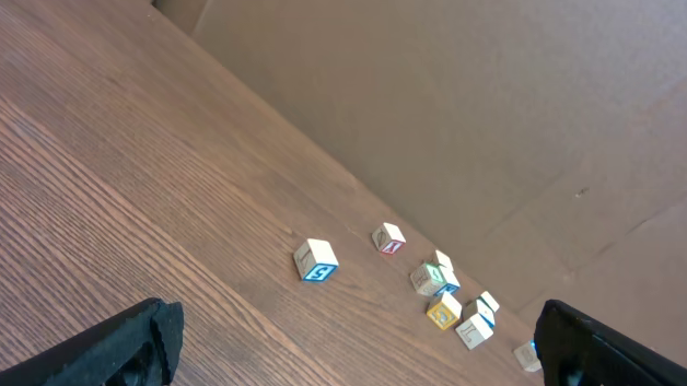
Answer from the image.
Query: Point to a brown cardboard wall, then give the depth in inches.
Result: [488, 106], 22 in
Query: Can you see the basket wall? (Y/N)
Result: N
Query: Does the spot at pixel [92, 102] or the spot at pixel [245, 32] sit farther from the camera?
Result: spot at pixel [245, 32]
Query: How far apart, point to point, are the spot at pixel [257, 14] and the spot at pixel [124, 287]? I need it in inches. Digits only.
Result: 21
